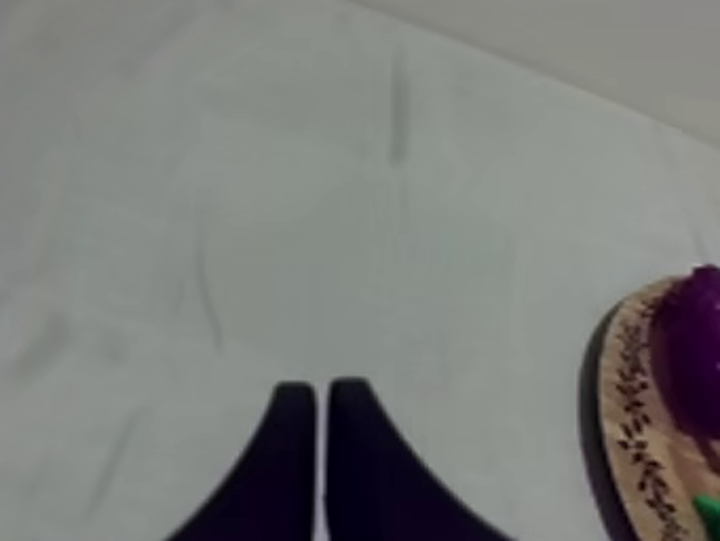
Q: How far away from the viewer does the board at (x=634, y=470) sit, in mm?
A: Roughly 366 mm
Q: I'd like the distance from the camera to point (x=53, y=144). In mm, please.
A: Roughly 427 mm
Q: Distance of point (x=51, y=208) from camera < 700 mm? Yes or no?
A: Yes
Q: Point (x=157, y=482) — depth, in mm?
A: Roughly 307 mm
Q: Let me know the depth of point (x=117, y=106). In mm, please.
A: Roughly 468 mm
